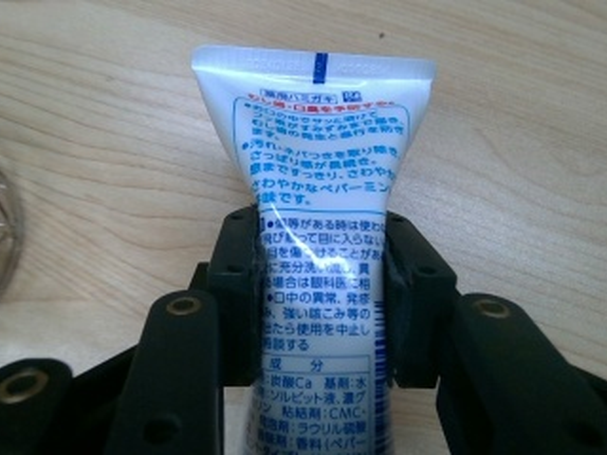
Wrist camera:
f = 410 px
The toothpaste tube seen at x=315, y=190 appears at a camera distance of 9 centimetres.
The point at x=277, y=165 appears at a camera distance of 9 centimetres.
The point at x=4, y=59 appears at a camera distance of 14 centimetres.
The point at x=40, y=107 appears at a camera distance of 14 centimetres.
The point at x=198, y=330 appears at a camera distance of 6 centimetres.
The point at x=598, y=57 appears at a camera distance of 14 centimetres.
